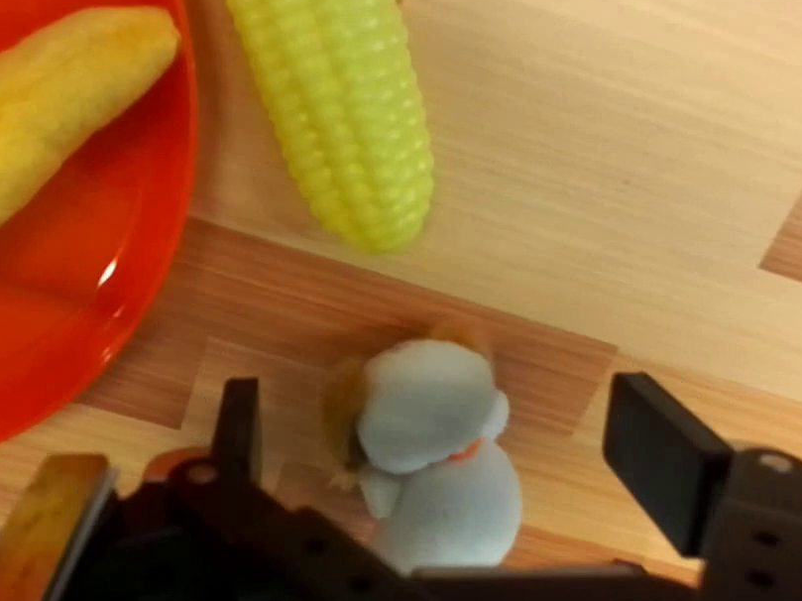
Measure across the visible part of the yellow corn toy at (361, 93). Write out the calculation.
Actual size ≈ 3.2 cm
Edge pixels: (270, 121), (416, 77)
Size in pixels = √((416 - 270)² + (121 - 77)²) = 152 px
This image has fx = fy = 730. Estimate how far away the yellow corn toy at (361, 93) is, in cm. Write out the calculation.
Depth = focal length × actual size / size in pixels = 730 × 3.2 / 152 = 15.4 cm
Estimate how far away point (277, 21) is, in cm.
14.2
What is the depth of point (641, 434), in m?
0.15
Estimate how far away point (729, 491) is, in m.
0.11
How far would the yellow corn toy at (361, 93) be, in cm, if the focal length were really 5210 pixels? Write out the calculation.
Depth = focal length × actual size / size in pixels = 5210 × 3.2 / 152 = 109.7 cm
